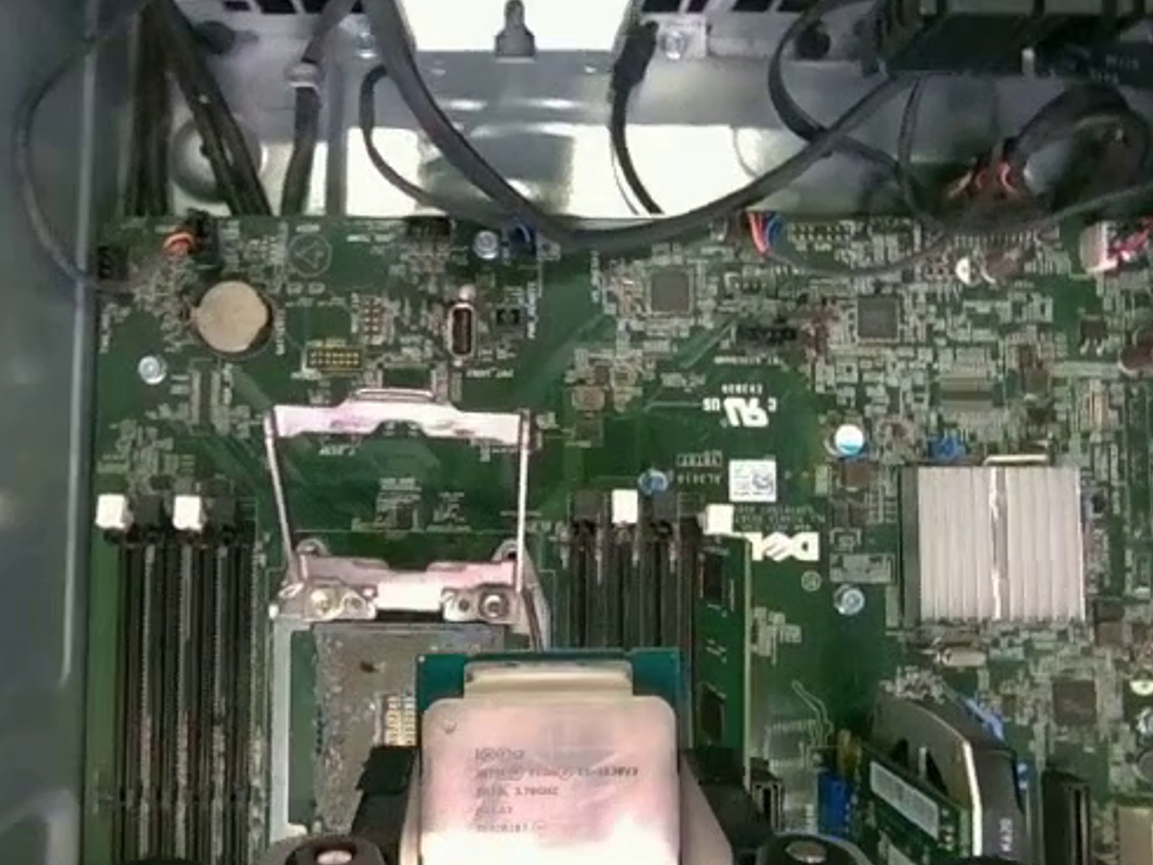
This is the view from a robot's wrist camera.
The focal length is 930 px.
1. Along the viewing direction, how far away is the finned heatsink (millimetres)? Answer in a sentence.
I'd say 245 mm.
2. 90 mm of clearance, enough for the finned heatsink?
Yes.
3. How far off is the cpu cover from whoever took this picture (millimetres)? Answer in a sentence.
I'd estimate 214 mm.
